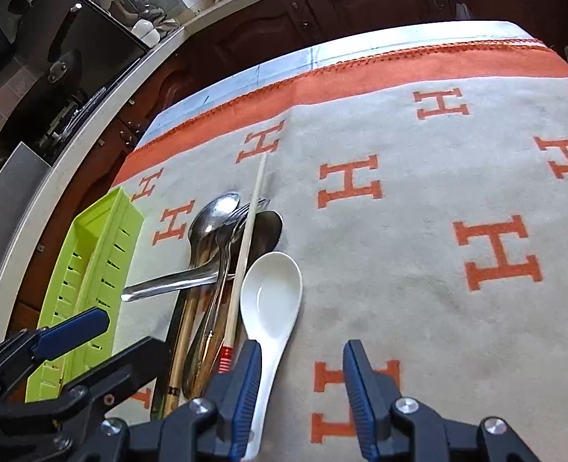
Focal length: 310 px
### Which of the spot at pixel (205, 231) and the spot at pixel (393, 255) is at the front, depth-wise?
spot at pixel (393, 255)

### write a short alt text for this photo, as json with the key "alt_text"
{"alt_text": "a robot gripper over a patterned cloth with a bunch of spoons and other utensils on it"}

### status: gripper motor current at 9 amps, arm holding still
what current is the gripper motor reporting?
the gripper motor is reporting 9 amps.

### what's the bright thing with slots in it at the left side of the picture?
a green plastic basket

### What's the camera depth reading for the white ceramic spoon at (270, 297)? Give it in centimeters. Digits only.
18.1

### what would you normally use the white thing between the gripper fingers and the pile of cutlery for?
it's a spoon, so it's normally used for eating or serving food like soup.

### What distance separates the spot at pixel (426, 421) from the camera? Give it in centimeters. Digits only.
6.2

